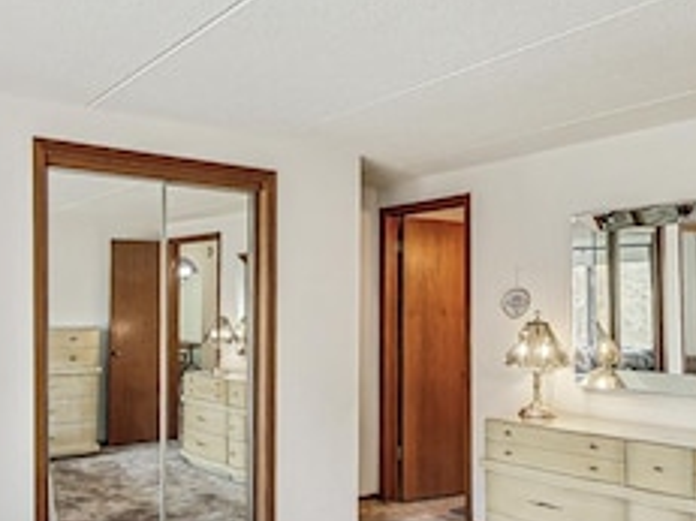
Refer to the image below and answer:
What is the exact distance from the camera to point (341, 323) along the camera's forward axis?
4438 millimetres

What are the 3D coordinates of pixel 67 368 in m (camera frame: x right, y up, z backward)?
(-1.44, -0.56, -3.46)

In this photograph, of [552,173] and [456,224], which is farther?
[456,224]

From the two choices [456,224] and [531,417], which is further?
[456,224]

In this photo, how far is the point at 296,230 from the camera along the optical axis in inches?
168

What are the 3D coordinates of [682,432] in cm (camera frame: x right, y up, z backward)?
(160, -89, -401)

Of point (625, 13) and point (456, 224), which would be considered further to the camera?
point (456, 224)

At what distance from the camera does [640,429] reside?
4.17 metres

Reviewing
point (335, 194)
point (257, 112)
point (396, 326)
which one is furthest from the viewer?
point (396, 326)

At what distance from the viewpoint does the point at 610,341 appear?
4401 millimetres

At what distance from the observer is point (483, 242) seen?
5102 mm

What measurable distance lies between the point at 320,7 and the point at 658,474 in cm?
261

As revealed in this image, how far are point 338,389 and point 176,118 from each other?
1.85 meters

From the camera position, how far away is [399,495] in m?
5.56

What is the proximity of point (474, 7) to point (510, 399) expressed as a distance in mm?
2930

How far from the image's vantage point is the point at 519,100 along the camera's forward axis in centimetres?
370

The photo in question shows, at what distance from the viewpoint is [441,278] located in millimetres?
5963

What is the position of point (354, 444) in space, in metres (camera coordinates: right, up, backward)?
(-0.01, -1.14, -4.48)

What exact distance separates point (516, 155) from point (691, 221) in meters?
1.11

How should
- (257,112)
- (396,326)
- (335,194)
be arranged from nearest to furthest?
(257,112), (335,194), (396,326)

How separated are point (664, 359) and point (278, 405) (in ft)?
6.68

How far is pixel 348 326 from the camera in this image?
446cm

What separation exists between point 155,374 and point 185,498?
0.72 m
